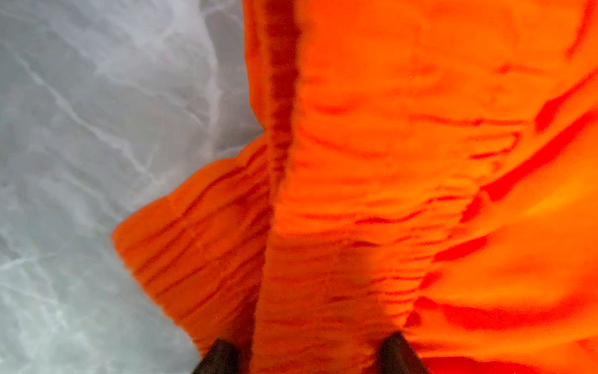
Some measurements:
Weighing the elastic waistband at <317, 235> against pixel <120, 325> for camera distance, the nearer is the elastic waistband at <317, 235>.
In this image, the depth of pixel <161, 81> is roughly 3.4 inches.
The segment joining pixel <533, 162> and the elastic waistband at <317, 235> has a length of 2.6 inches.
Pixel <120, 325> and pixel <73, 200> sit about 1.7 inches from each other.
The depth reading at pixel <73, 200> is 3.6 inches.
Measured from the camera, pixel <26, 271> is 3.7 inches away.
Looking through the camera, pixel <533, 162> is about 3.1 inches away.
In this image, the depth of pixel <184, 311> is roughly 3.3 inches.
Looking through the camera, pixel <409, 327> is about 3.7 inches away.
